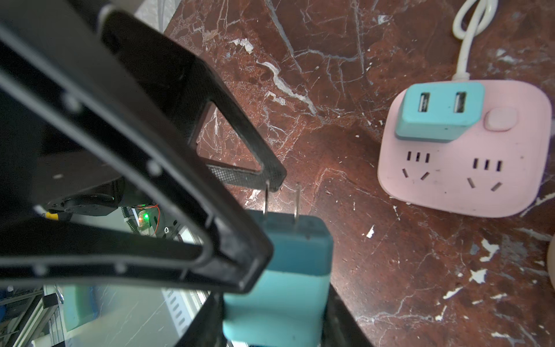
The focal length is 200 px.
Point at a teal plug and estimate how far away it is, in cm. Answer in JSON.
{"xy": [440, 110], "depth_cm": 12.6}
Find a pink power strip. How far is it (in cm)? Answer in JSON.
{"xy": [477, 175], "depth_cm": 14.8}
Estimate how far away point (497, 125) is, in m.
0.143
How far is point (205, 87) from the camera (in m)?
0.110
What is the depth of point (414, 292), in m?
0.181
